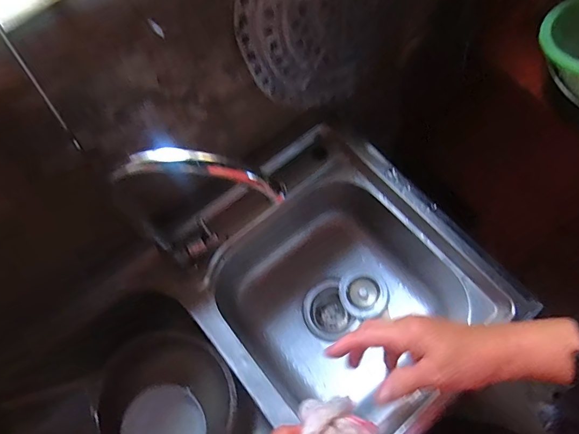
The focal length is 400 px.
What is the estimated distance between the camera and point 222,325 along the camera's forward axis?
569mm

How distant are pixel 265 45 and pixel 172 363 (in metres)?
0.51

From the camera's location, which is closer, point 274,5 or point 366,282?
point 274,5

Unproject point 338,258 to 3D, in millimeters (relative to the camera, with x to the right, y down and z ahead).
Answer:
(94, 78, 738)

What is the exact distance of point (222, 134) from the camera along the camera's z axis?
1.878ft

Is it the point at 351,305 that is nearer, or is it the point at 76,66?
the point at 76,66

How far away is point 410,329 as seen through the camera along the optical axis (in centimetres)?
35.6

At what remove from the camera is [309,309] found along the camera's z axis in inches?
28.15

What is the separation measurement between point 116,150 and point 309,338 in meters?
0.44

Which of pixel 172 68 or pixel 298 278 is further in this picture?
pixel 298 278

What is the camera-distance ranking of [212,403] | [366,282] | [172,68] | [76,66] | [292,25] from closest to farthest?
[76,66]
[172,68]
[292,25]
[212,403]
[366,282]

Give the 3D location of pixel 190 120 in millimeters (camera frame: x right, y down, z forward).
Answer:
(-122, -119, 495)

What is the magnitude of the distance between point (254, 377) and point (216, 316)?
100 millimetres

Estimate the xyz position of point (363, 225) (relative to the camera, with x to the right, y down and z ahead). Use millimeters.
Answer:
(137, 17, 726)

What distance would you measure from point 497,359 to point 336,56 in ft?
1.35

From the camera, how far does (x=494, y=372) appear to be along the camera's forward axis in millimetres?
326

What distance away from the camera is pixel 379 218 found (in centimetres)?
70.4

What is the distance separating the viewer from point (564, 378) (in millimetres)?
310

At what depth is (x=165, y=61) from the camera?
1.330 feet

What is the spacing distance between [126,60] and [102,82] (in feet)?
0.10

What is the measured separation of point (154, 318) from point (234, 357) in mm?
181

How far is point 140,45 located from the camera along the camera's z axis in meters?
0.37

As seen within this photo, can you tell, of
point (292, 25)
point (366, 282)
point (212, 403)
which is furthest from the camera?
point (366, 282)
